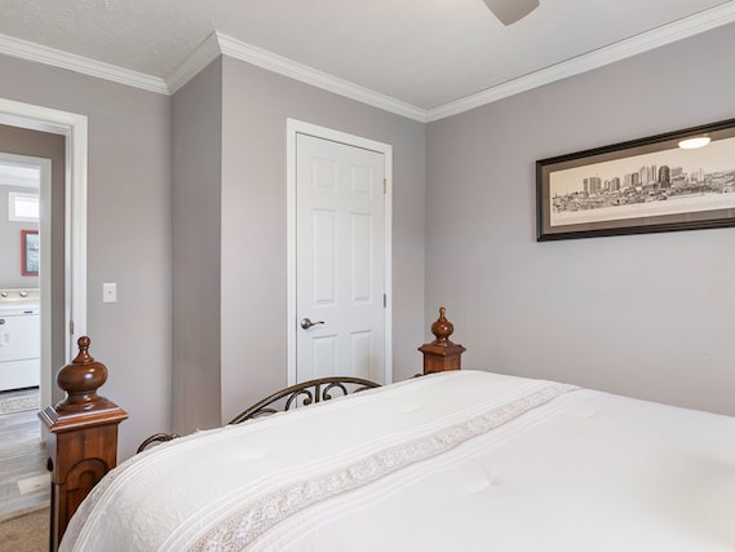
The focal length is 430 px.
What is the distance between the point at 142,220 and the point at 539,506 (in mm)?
2665

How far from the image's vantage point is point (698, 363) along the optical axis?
6.82 ft

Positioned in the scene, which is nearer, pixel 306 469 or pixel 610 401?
pixel 306 469

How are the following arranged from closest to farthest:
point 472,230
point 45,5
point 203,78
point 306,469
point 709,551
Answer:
1. point 709,551
2. point 306,469
3. point 45,5
4. point 203,78
5. point 472,230

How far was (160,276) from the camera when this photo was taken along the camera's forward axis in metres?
2.76

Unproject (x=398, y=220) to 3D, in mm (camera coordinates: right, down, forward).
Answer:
(231, -410, 3201)

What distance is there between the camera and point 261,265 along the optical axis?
2462mm

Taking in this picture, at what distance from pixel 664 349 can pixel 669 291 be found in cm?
29

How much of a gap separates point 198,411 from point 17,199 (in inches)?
175

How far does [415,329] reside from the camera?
330 cm

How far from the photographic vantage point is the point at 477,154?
3004mm

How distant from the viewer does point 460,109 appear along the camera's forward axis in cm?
309

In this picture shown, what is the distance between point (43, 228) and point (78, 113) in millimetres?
1043

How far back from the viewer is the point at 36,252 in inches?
208

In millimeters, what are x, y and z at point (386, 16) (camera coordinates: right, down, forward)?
(94, -1244, 2077)

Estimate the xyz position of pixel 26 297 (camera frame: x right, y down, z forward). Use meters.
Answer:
(-3.79, 0.24, 4.85)

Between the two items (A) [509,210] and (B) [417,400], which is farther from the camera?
(A) [509,210]

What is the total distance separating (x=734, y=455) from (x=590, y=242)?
1.59m

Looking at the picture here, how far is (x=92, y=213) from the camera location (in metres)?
2.52

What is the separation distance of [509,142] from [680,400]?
5.73 ft

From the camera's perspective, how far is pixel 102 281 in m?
2.56

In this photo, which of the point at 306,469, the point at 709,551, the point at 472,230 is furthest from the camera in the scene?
the point at 472,230

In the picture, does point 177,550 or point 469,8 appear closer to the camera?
point 177,550
